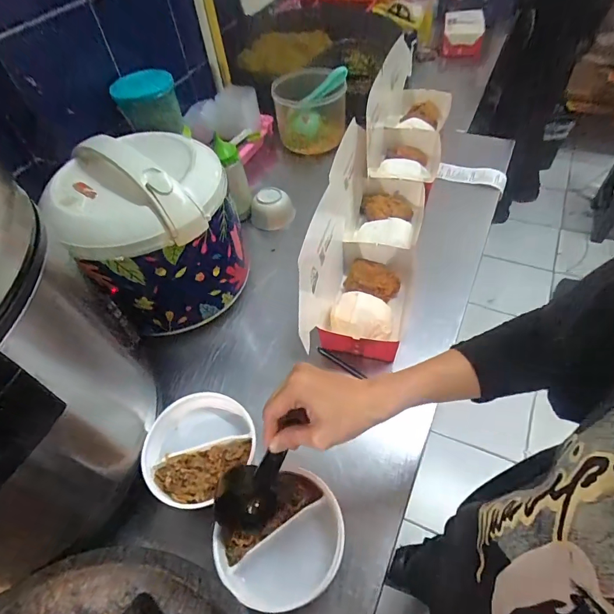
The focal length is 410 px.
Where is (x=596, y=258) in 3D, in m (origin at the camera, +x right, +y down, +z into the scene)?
(1.261, -0.210, 1.779)

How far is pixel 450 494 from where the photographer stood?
4.274 ft

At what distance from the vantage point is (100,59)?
765 mm

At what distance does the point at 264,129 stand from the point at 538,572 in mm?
942

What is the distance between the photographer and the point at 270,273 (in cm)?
78.8

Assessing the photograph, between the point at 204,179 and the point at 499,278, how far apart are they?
4.942ft

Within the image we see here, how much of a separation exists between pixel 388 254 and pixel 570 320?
379 mm

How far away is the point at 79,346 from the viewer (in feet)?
1.478

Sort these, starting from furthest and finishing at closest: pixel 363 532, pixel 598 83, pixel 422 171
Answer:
pixel 598 83, pixel 422 171, pixel 363 532

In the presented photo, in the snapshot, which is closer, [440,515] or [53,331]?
[53,331]

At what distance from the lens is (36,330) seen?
0.401m

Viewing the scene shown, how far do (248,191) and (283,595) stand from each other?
2.180 ft

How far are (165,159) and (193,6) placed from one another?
54.9cm

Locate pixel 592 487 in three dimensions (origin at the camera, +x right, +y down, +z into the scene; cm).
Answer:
(14.9, 9.4, 21.3)

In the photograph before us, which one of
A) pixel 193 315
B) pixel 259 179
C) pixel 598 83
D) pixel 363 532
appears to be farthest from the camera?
pixel 598 83

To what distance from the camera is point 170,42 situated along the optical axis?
889mm

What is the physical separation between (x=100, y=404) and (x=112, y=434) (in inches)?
1.46

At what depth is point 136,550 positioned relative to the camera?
402 mm

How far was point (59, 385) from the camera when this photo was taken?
16.67 inches

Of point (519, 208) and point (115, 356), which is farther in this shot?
point (519, 208)

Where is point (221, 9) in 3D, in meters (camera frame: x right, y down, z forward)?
(-0.227, -0.794, 1.087)

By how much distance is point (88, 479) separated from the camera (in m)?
0.439

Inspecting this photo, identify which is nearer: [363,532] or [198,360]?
[363,532]
